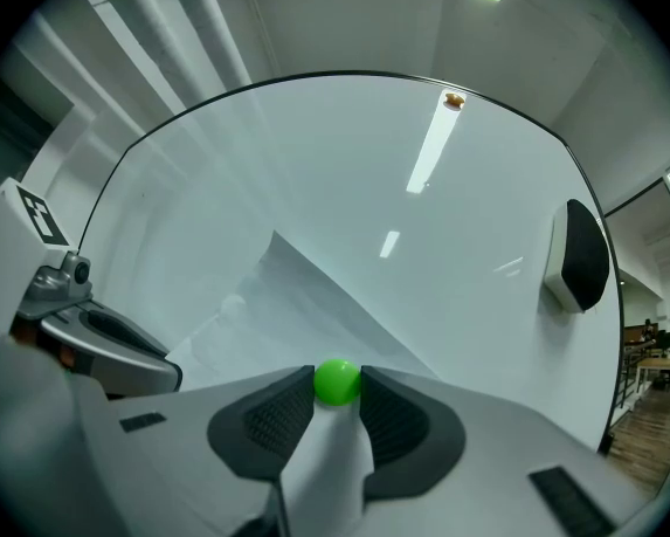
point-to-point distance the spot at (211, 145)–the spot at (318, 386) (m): 0.314
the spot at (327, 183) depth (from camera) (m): 0.152
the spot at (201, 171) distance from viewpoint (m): 0.177
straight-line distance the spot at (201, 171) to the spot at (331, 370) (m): 0.262
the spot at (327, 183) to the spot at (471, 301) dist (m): 0.152
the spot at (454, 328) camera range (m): 0.103
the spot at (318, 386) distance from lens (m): 0.104
